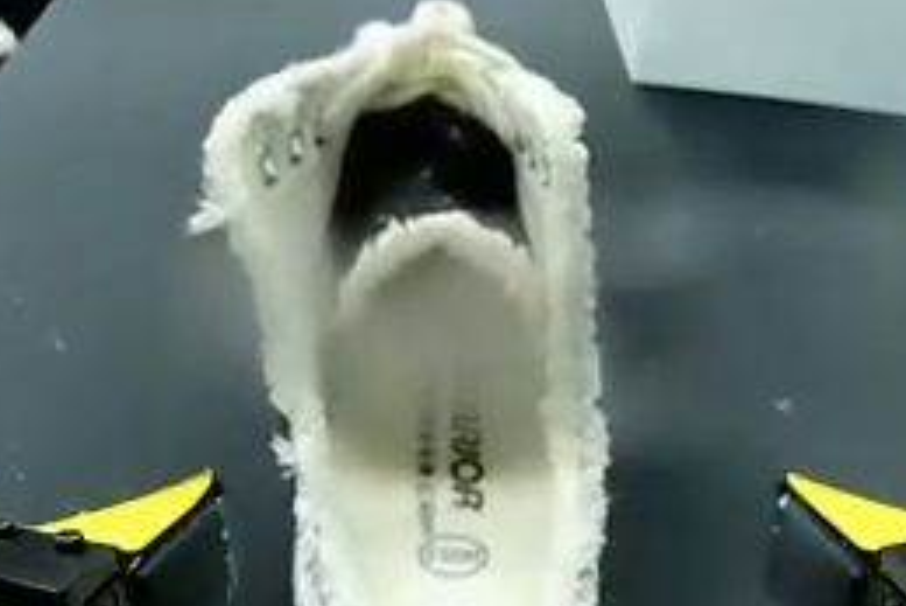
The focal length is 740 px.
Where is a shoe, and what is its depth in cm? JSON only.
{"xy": [425, 383], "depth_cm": 19.7}
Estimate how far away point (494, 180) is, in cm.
20.8
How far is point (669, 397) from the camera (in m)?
0.241
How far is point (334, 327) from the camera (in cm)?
18.2
